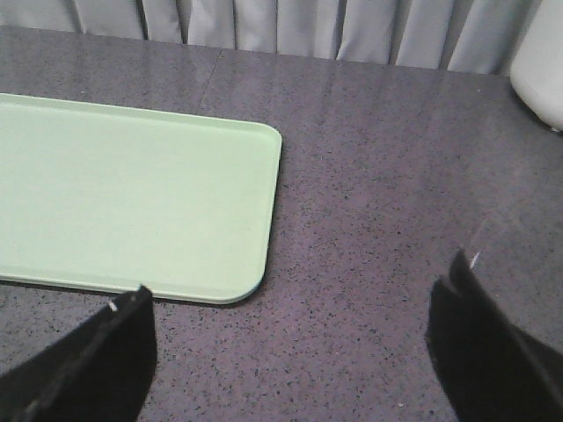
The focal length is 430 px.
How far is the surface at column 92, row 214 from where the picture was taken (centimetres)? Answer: I'd estimate 40.1 cm.
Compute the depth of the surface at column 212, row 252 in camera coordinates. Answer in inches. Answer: 14.9 in or so.
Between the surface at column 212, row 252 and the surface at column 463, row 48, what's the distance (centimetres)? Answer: Straight line: 54.9 cm.
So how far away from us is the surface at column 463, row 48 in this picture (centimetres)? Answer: Its depth is about 69.1 cm.
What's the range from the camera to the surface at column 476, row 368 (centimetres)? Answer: It's 9.0 cm away.
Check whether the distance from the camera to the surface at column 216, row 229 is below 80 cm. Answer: Yes.
